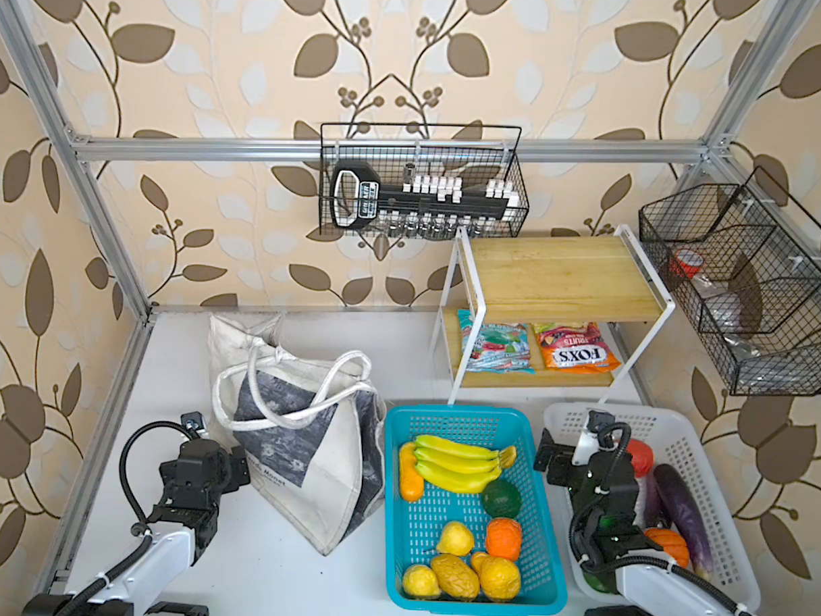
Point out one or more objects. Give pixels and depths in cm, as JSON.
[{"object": "orange Fox's candy bag", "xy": [568, 348], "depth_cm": 91.0}, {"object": "plastic bottle red cap", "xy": [720, 307], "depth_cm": 72.6}, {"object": "yellow round lemon", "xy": [500, 577], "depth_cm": 77.5}, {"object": "white wooden shelf rack", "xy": [512, 278], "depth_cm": 81.8}, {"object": "green banana bunch", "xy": [446, 464], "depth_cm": 91.6}, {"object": "yellow bumpy lemon", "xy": [454, 574], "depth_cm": 79.1}]
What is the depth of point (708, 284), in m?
0.833
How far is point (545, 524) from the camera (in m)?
0.791
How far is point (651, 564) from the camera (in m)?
0.580
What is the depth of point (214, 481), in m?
0.720
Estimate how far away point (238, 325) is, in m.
0.814
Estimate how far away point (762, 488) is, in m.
0.839
